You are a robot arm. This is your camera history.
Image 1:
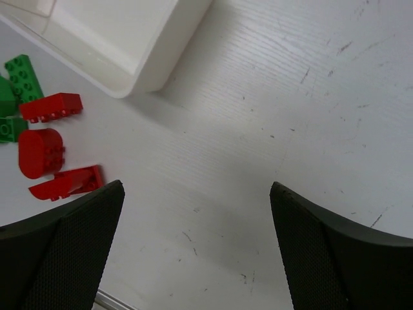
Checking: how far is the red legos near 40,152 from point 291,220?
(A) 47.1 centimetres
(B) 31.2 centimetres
B

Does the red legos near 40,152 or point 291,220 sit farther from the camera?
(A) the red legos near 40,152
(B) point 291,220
A

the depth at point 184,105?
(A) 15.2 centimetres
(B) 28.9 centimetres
B

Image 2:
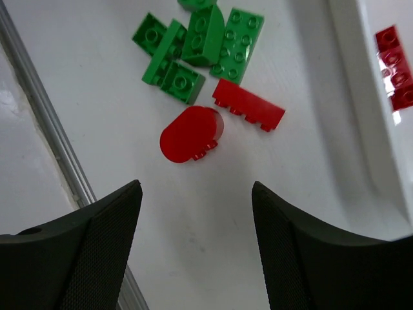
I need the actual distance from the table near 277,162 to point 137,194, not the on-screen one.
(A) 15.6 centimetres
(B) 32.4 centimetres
A

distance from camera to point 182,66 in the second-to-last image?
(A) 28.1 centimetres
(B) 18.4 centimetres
A

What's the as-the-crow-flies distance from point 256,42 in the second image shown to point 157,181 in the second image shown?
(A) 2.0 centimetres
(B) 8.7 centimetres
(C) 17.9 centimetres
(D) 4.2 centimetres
C

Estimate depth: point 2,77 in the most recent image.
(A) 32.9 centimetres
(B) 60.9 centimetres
A

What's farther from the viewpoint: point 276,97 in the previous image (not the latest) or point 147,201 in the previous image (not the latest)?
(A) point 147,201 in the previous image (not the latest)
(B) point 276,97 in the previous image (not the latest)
A

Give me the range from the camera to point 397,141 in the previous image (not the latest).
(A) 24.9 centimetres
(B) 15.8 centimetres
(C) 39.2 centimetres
A

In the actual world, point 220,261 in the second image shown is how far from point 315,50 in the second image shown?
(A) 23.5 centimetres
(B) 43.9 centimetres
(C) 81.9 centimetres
A

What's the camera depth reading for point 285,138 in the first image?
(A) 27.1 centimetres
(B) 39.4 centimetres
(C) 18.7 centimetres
A

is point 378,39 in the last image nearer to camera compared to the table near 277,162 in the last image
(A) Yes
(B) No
A

